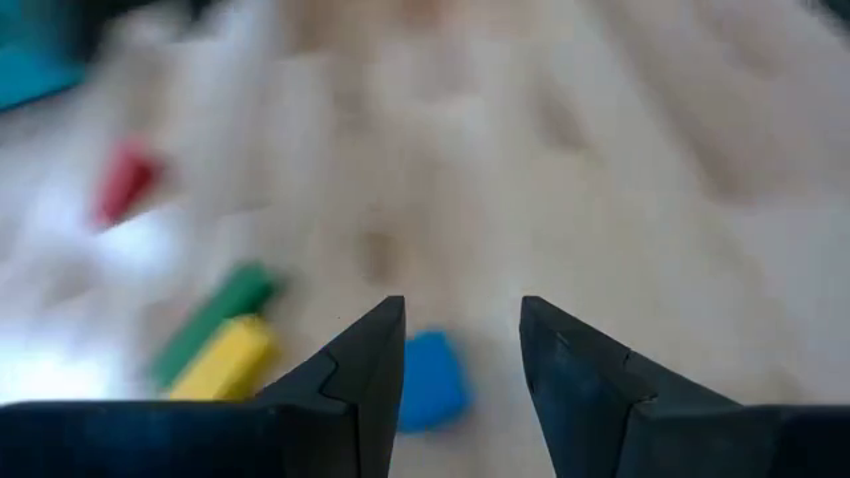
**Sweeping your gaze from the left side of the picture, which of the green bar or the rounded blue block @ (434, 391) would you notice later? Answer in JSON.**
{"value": "the rounded blue block"}

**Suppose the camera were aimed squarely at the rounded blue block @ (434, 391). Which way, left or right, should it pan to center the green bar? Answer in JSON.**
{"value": "left"}

